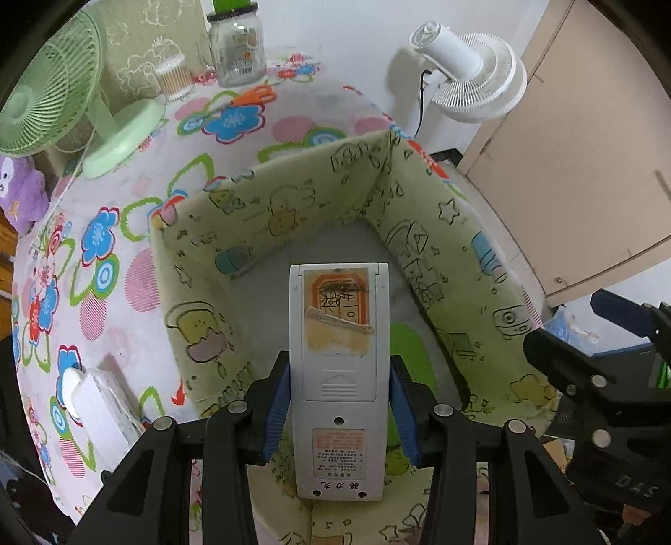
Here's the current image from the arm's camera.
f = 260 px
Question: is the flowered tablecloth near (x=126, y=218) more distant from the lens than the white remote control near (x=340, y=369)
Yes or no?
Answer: yes

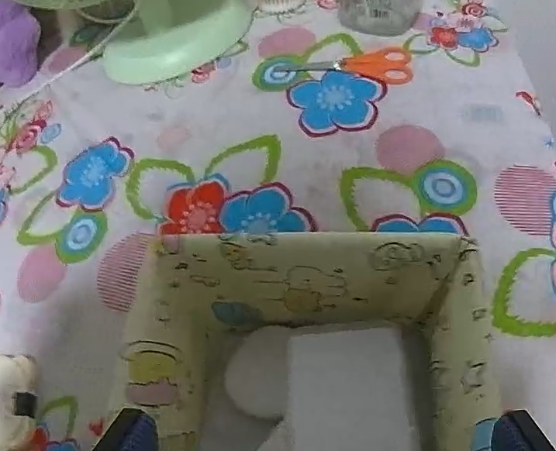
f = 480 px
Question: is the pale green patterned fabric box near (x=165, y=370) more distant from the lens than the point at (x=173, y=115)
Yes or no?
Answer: no

